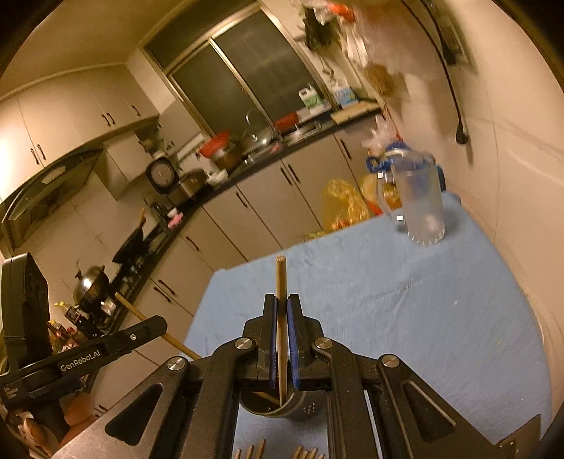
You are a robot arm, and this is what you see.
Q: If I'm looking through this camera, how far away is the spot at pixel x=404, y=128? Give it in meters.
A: 0.784 m
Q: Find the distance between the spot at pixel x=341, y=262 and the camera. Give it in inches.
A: 16.9 in
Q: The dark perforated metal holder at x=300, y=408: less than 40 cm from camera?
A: Yes
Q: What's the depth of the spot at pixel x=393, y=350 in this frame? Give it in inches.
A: 9.6 in
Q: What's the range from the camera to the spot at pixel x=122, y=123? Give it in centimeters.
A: 118.8 cm
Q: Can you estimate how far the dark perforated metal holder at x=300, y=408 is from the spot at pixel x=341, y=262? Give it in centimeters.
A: 29.5 cm
